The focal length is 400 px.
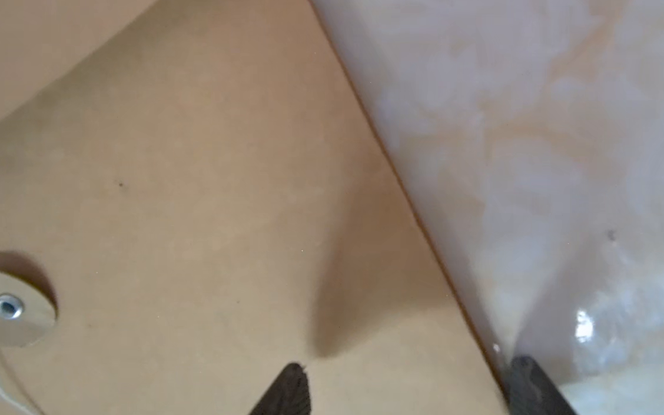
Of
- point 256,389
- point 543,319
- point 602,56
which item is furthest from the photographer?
point 256,389

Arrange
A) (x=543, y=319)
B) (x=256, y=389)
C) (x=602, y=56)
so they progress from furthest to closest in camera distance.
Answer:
1. (x=256, y=389)
2. (x=543, y=319)
3. (x=602, y=56)

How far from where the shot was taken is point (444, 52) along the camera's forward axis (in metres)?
0.078

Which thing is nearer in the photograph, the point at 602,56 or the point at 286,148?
the point at 602,56

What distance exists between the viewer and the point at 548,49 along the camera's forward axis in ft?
0.234

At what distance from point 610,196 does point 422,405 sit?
0.223 ft

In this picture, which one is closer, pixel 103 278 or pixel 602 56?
pixel 602 56

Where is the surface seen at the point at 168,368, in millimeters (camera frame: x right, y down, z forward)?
(-45, 42, 132)

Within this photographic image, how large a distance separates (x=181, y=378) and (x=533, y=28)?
0.129m

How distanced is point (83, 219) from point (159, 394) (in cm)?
5.3

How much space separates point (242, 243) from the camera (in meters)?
0.109

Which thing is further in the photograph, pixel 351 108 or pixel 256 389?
pixel 256 389

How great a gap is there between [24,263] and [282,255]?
0.083 meters

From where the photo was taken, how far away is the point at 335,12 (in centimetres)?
8.4

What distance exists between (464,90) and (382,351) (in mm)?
64

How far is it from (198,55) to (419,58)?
51mm

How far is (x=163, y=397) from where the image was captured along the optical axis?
0.449 ft

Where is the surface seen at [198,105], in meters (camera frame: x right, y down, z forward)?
(-0.031, -0.023, 0.100)

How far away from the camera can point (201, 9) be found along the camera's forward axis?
9.2 centimetres

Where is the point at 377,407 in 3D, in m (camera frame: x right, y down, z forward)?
(0.013, 0.049, 0.111)

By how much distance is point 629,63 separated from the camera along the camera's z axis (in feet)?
0.222

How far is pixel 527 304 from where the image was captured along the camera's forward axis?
8.9 centimetres

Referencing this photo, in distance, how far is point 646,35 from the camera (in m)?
0.065
